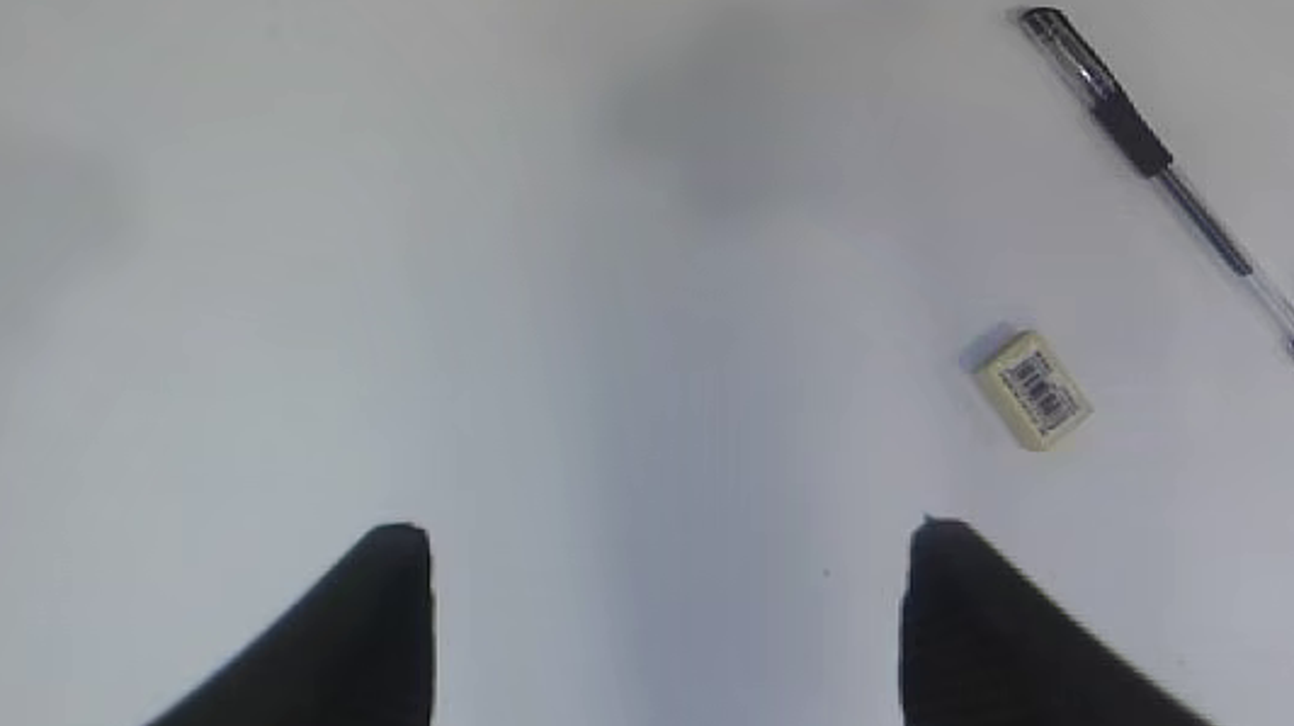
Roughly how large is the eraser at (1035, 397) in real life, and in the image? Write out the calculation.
Real span ≈ 3.3 cm
Edges: (998, 348), (1064, 435)
Span in the image = √((1064 - 998)² + (435 - 348)²) = 109 px
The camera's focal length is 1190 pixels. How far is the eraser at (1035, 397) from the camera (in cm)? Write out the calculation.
Distance from the camera = focal length · real span / span in the image = 1190 · 3.3 / 109 = 36.0 cm
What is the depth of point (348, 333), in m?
0.344
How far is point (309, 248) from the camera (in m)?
0.345
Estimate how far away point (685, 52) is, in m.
0.375
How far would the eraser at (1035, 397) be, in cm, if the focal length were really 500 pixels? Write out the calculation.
Distance from the camera = focal length · real span / span in the image = 500 · 3.3 / 109 = 15.1 cm
